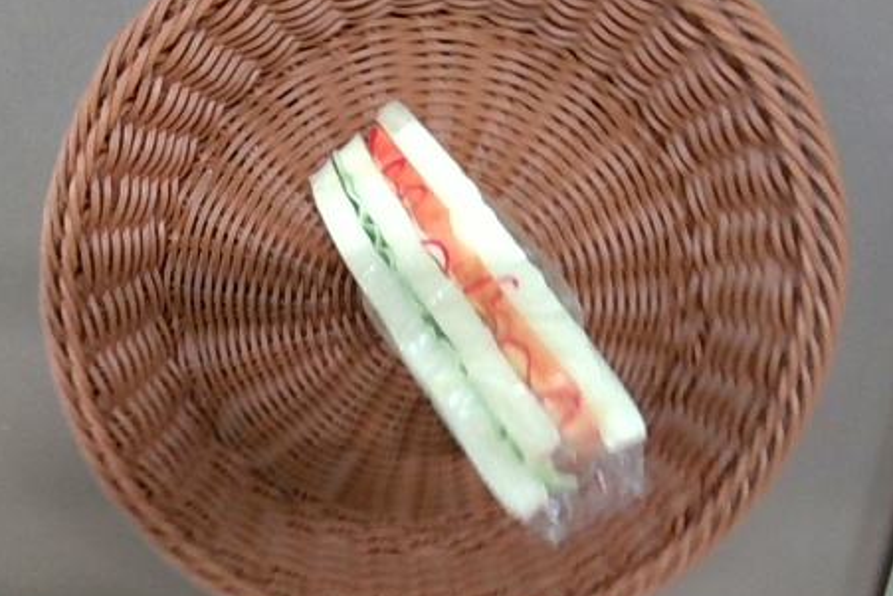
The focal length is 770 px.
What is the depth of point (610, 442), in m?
0.216
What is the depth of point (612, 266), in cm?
31.1
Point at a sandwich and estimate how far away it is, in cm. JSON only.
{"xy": [476, 307], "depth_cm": 23.9}
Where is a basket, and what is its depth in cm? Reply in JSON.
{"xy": [161, 288], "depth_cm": 32.4}
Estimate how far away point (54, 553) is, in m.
0.378
